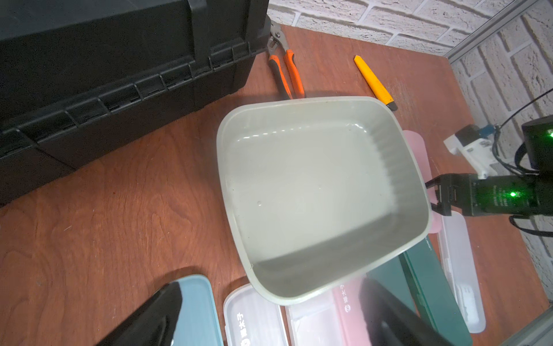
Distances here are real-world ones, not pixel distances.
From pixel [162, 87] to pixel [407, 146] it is 40 centimetres.
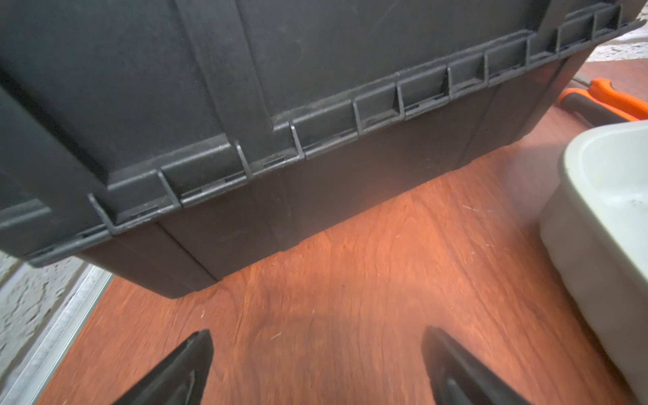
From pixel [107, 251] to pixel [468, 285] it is 22 centimetres.
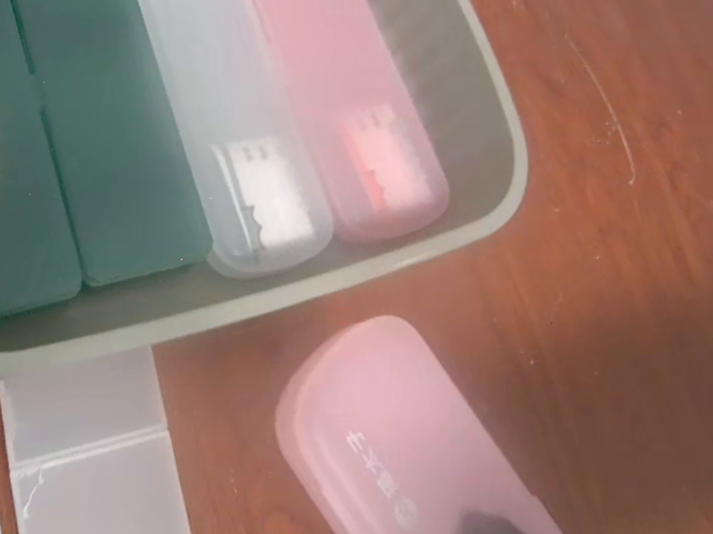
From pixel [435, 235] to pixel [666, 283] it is 23 centimetres.
